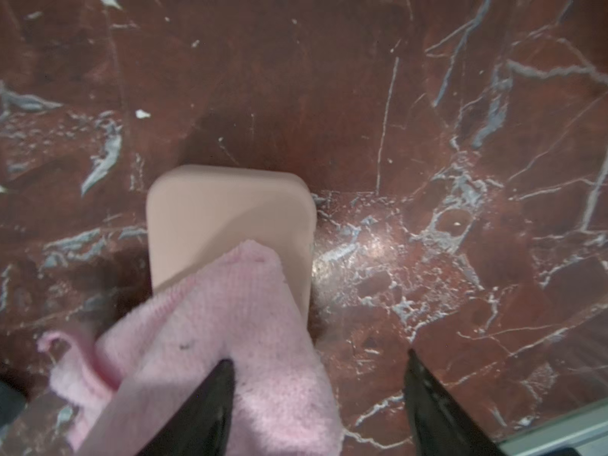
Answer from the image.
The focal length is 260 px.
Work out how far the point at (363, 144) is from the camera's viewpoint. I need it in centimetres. 12.8 centimetres
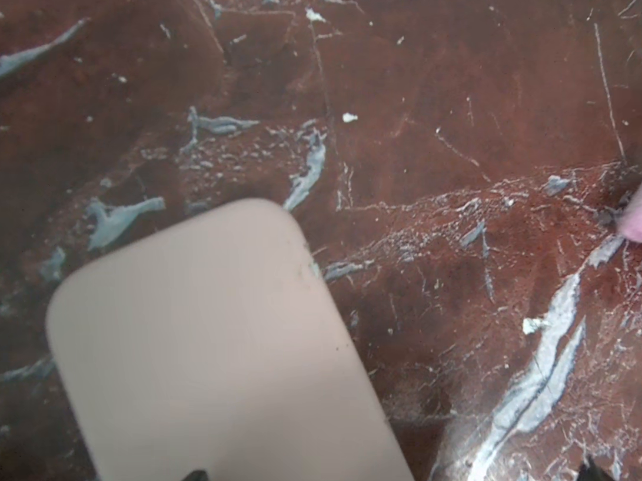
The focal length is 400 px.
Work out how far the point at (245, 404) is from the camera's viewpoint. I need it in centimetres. 10.7 centimetres
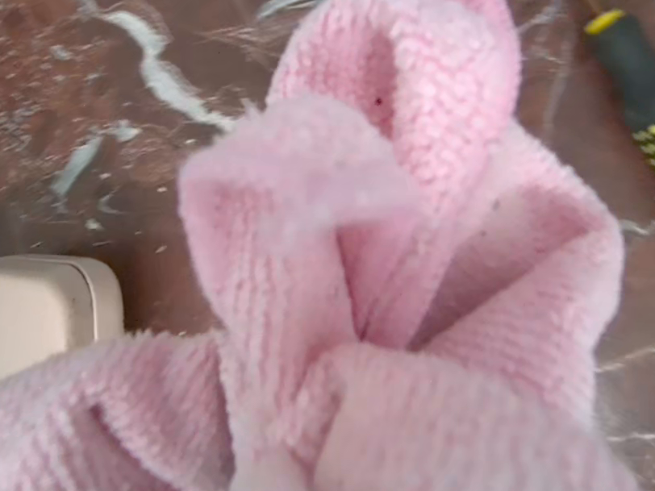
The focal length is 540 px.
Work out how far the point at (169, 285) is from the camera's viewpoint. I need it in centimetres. 25.4 centimetres
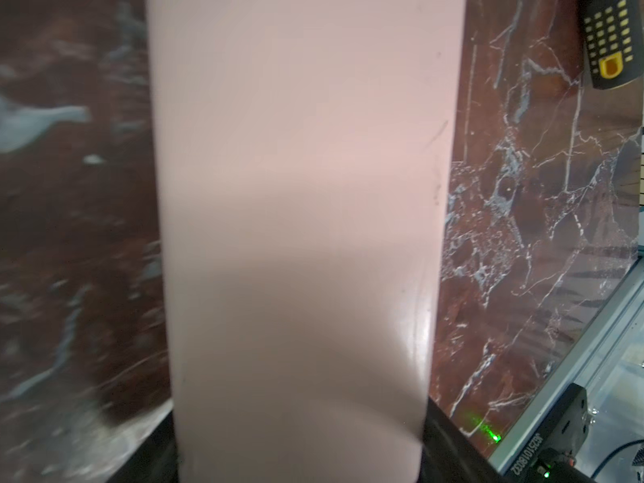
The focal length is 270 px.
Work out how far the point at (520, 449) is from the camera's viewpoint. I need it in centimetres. 26.3 centimetres
